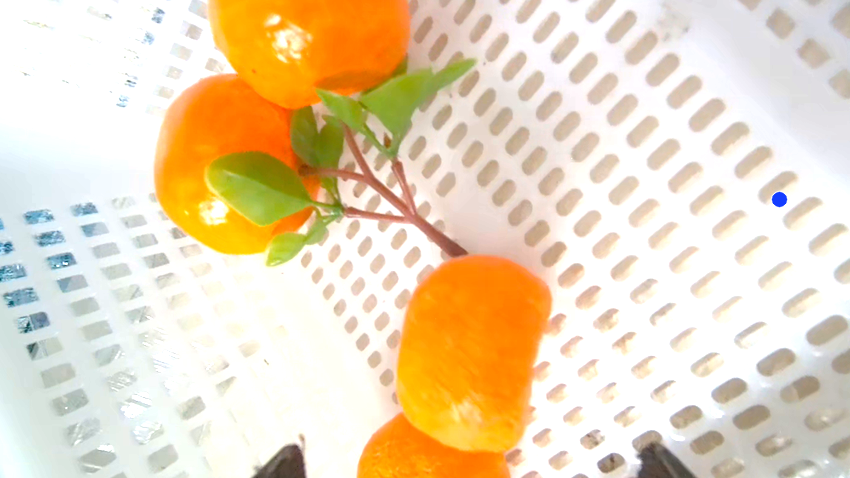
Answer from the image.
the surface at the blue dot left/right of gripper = right
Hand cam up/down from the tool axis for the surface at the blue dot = up
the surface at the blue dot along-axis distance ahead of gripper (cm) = 5.5
